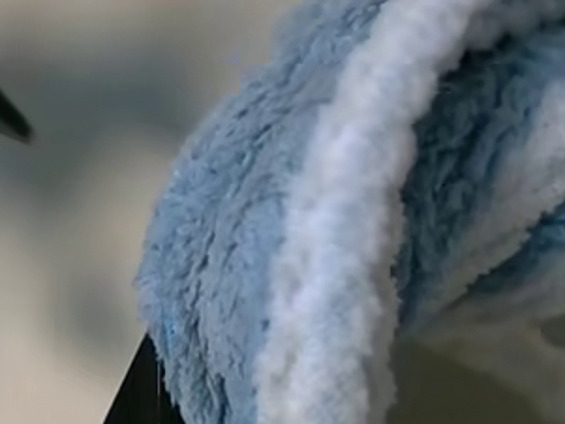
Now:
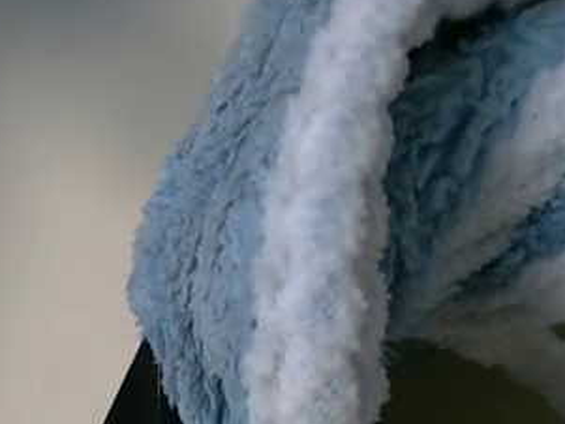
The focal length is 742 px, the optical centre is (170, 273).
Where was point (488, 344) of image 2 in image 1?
on the gripper
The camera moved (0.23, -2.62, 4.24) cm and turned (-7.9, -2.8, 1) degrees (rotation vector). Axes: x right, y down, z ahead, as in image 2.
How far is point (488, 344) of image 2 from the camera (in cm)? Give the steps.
In image 1: it moves with the camera, so can't triangulate
Depth by eye ≈ 10.4 cm
